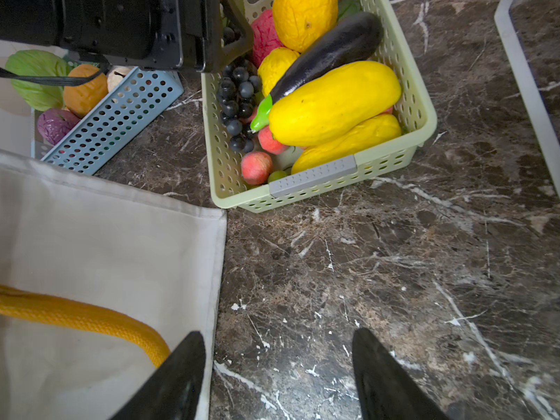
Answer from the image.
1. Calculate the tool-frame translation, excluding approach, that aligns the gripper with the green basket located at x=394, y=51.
Right: 0.110 m, then up: 0.110 m
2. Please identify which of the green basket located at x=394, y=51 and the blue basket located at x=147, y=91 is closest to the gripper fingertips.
The green basket
